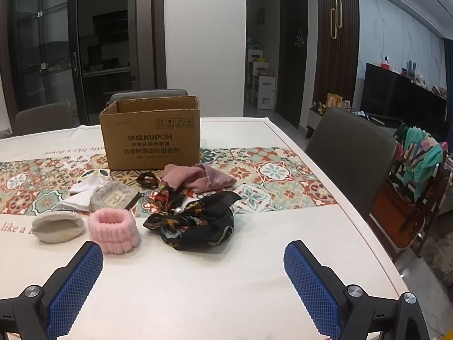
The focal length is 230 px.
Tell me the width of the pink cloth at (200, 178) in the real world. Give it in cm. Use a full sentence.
The breadth of the pink cloth at (200, 178) is about 6.3 cm.
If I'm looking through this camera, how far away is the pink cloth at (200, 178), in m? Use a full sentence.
In this image, the depth of the pink cloth at (200, 178) is roughly 0.488 m.
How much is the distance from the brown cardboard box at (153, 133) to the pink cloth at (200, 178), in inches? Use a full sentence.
The distance of the brown cardboard box at (153, 133) from the pink cloth at (200, 178) is about 5.9 in.
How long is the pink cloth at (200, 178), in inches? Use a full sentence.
Based on the photo, the length of the pink cloth at (200, 178) is estimated at 6.2 in.
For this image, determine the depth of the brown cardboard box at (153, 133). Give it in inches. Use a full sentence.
The brown cardboard box at (153, 133) is at a depth of 20.0 in.
